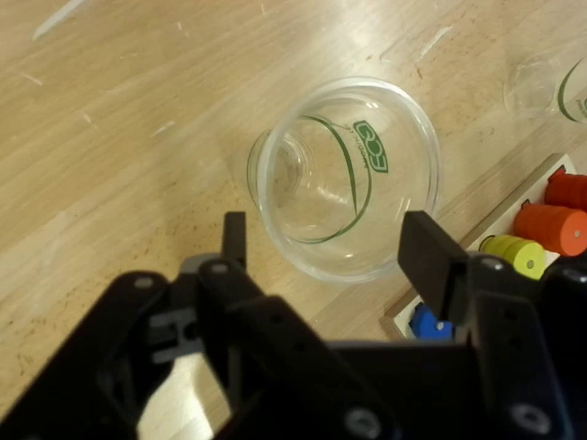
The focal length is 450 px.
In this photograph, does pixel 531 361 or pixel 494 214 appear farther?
pixel 494 214

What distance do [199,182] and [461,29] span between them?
0.228 m

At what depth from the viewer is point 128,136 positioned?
0.263m

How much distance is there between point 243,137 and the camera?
0.290 metres

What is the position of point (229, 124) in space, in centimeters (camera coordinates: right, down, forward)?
(-4.1, -6.1, 28.6)

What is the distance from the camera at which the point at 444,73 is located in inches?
13.52

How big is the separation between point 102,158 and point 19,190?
49 mm

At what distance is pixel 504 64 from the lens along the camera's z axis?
1.196 ft

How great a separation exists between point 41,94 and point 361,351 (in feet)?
0.783

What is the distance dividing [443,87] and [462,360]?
0.294 metres

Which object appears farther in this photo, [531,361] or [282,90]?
[282,90]

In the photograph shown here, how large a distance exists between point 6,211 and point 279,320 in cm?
22.3

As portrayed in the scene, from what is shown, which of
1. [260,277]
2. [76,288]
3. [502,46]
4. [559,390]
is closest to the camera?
[559,390]

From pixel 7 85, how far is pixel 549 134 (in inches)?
15.79

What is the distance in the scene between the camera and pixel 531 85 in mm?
376

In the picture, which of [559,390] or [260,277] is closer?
[559,390]

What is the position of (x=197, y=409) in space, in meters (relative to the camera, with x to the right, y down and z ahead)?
(-0.064, 0.127, 0.296)

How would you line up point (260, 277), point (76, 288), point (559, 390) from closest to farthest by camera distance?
1. point (559, 390)
2. point (76, 288)
3. point (260, 277)

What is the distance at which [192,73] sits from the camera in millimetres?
274

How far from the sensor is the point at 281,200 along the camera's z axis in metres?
0.303

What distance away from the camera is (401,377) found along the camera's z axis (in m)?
0.086

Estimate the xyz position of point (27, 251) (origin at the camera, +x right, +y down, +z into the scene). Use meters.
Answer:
(-0.153, 0.018, 0.248)

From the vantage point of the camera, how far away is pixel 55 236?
25.3 cm
